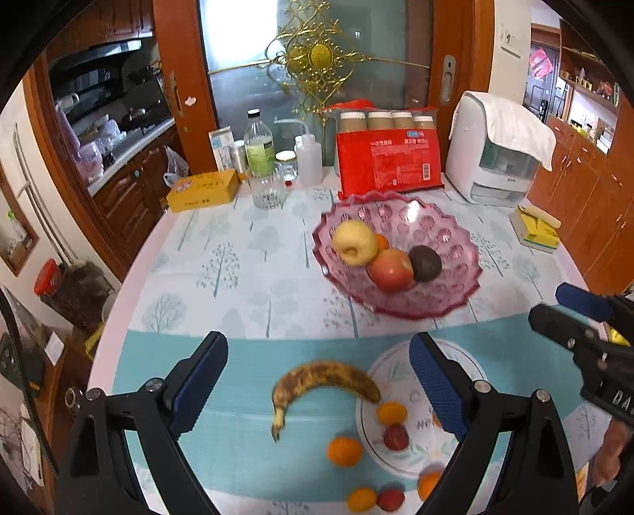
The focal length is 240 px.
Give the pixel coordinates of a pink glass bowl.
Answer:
(455,252)

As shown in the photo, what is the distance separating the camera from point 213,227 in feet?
1.68

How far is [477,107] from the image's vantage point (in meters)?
0.37

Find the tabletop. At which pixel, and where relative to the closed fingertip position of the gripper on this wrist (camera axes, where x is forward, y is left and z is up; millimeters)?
[245,277], offset (287, 123, 19)

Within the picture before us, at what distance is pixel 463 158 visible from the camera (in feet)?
1.63

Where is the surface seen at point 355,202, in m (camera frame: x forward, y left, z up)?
(0.445, -0.076, 0.126)

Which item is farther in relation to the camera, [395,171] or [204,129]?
[204,129]

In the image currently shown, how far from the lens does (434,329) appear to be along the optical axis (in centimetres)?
33.7

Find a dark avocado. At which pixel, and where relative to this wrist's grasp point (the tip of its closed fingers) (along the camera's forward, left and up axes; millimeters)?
(425, 262), offset (225, -172, 44)

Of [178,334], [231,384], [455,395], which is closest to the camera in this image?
[455,395]

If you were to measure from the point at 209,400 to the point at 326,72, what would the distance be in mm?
739

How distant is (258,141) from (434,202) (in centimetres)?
46.5

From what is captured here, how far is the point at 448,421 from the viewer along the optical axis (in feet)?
0.21

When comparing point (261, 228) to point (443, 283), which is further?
point (261, 228)

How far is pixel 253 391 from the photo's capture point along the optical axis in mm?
291

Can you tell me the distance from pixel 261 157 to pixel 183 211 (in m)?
0.25

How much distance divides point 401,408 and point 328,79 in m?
0.71

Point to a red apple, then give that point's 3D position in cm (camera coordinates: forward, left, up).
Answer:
[390, 269], at (34.0, -10.8, -0.1)

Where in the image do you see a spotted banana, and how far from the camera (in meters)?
(325, 381), 0.277 meters

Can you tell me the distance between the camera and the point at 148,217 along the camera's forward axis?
1.34m

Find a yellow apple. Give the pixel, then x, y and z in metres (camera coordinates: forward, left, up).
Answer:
(353,242), at (0.351, -0.056, 0.038)

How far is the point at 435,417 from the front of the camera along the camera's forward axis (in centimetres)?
24.9

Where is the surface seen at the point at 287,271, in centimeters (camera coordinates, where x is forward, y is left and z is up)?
(42.3, 4.8, -0.5)
